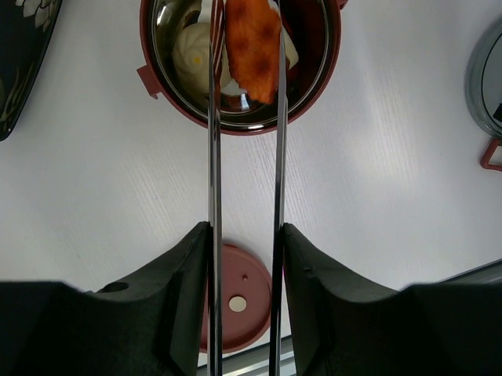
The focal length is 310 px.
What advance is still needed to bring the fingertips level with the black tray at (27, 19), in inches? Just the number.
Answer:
8.2
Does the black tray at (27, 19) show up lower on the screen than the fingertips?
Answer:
no
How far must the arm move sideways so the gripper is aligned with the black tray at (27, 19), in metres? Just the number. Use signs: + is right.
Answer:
-0.200
